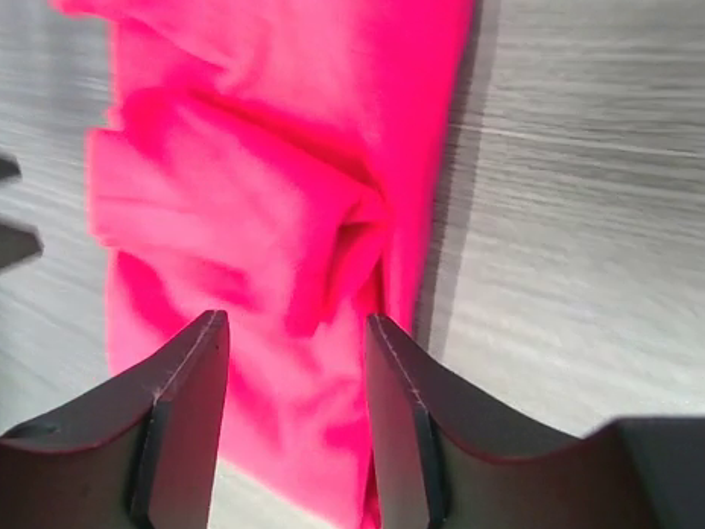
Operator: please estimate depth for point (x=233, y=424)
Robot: Roughly 26.6 centimetres
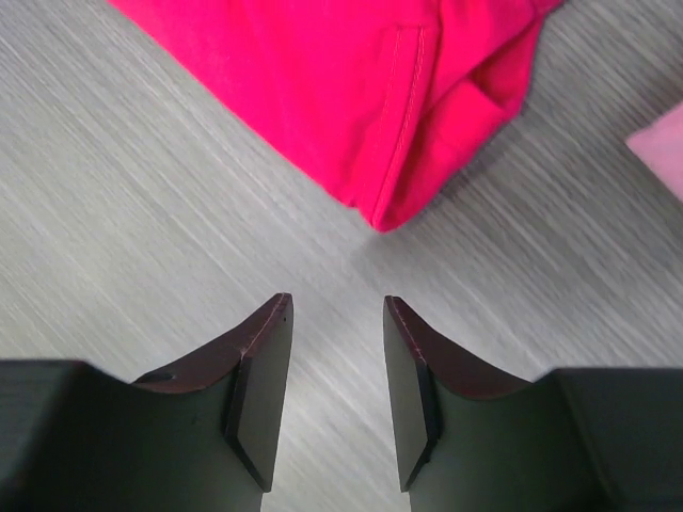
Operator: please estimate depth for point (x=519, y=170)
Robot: Roughly 15.4 centimetres
